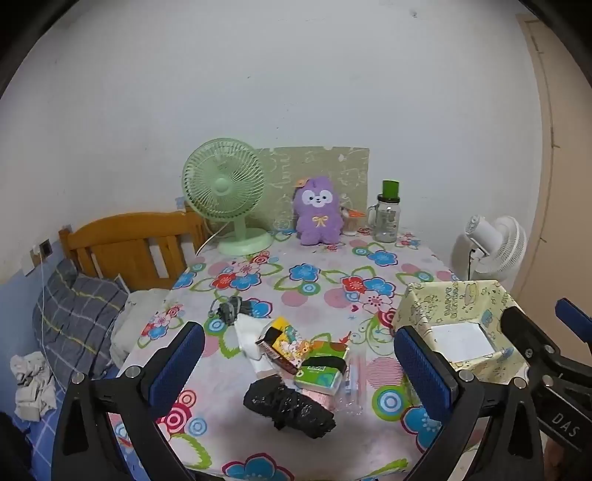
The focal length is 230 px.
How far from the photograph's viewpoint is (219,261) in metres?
0.61

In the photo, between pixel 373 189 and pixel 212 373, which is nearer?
pixel 212 373

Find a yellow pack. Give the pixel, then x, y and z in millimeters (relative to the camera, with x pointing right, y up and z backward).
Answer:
(287, 333), at (-15, -102, -300)

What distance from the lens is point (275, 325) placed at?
29.7cm

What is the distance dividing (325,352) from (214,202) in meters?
0.43

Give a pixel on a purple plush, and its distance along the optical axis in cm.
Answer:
[319,213], 64.9 cm

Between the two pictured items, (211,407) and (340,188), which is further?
(340,188)

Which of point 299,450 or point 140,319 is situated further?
point 140,319

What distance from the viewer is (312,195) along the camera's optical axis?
26.27 inches

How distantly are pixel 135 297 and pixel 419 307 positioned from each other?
2.602 ft

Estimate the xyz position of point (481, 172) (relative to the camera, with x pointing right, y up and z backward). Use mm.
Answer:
(776, 364, -685)

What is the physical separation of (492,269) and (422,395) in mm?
864

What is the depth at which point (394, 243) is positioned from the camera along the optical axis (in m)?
0.67

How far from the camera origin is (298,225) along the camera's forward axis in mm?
675

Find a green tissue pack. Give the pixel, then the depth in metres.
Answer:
[319, 377], 0.246 metres

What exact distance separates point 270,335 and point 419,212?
0.75m

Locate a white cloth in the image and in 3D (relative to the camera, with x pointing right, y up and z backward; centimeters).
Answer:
(249, 335), at (-6.9, -10.7, -30.0)

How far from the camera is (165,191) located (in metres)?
0.71

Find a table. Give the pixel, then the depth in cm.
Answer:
(333, 274), 52.6 cm

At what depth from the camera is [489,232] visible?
61.9 centimetres

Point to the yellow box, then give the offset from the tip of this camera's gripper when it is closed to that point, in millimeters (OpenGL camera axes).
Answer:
(450, 307), offset (251, -46, -181)

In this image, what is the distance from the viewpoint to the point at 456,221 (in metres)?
0.79

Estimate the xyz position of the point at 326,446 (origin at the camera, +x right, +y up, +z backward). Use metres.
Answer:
(0.032, -0.216, -0.194)
